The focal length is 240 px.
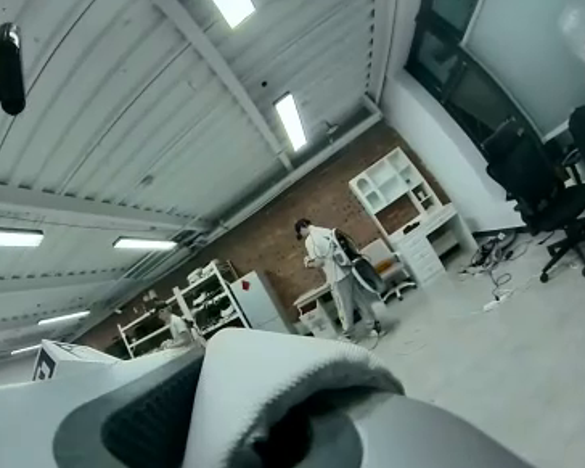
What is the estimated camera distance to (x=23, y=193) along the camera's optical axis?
1264 millimetres

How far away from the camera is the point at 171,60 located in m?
1.471

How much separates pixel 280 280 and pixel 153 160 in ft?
10.487

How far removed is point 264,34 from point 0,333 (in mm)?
6531

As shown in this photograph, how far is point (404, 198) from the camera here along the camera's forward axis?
4.246m

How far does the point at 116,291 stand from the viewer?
13.831 feet

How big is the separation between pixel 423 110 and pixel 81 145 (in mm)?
4219

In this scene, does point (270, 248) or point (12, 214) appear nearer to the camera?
point (12, 214)

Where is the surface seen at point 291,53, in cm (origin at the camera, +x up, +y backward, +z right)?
(187.0, -225.7, 9.6)

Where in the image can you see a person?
(335,275)

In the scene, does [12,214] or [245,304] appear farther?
[245,304]

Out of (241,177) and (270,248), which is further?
(270,248)

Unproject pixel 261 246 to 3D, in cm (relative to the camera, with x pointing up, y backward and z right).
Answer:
(-25.2, -475.4, -60.1)

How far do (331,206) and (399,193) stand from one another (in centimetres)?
117.3

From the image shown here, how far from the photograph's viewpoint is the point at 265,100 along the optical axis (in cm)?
268.7

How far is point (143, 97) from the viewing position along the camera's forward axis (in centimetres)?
158.1

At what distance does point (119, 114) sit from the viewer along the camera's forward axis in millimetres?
1548

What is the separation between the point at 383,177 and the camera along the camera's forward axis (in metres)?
4.187
